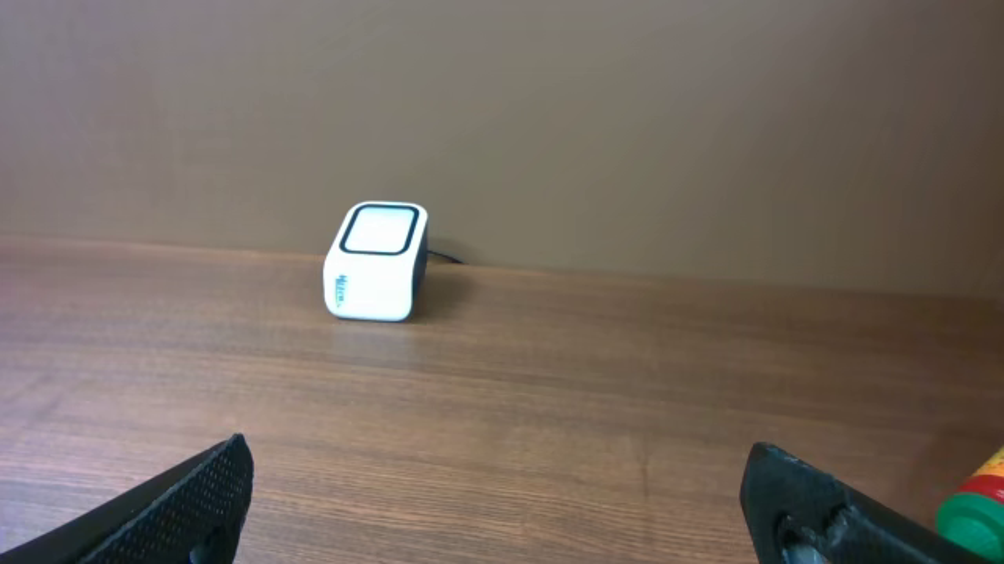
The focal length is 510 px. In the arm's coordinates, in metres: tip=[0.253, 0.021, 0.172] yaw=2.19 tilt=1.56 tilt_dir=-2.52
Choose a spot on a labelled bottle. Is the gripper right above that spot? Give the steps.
Labelled bottle: at (970, 514)
Where the gripper would land: below the picture
Gap right in the picture ≈ 0.256 m
Gap up in the picture ≈ 0.122 m
Picture right, in the arm's axes = (cos(yaw), sin(yaw)) = (cos(2.19), sin(2.19)) = (-0.580, 0.814)
Picture up, in the arm's axes = (-sin(yaw), cos(yaw)) = (-0.814, -0.580)
Move = gap right · picture right + gap up · picture up = 0.256 · (-0.580, 0.814) + 0.122 · (-0.814, -0.580) = (-0.248, 0.138) m
Target = tip + move = (0.253, 0.021) + (-0.248, 0.138) = (0.005, 0.159) m
Distance to move = √((-0.248)² + 0.138²) = 0.284 m
Lined up (within 0.02 m)? 0.284 ≥ 0.02, so no
